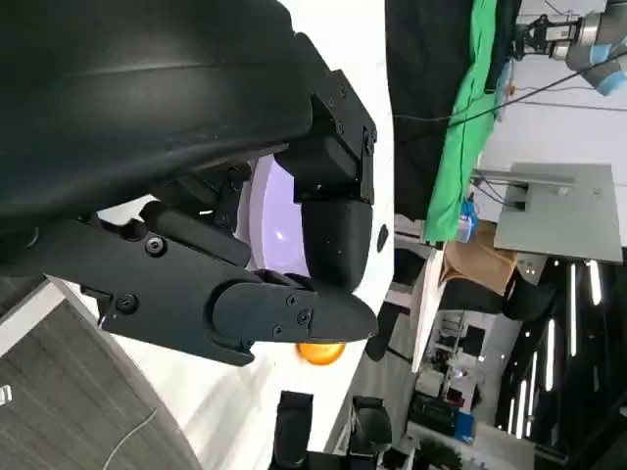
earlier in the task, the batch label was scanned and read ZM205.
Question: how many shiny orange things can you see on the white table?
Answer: just one

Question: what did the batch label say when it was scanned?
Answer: the batch label read ZM205.

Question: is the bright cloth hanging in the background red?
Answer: no, it's green

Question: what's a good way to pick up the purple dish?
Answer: grip the rim gently, keep it level

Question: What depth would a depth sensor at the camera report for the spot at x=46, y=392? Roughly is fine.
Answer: 89 cm

